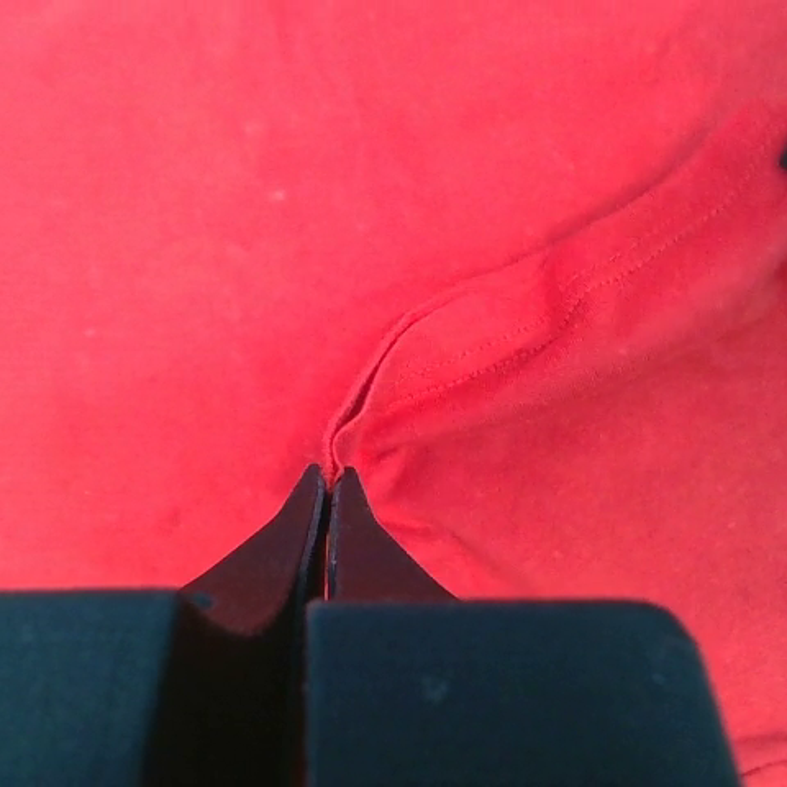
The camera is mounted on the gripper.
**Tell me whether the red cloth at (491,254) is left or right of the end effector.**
right

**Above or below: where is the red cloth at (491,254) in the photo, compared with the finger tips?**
above

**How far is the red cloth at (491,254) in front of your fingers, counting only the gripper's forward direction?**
67 millimeters

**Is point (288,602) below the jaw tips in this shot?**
yes

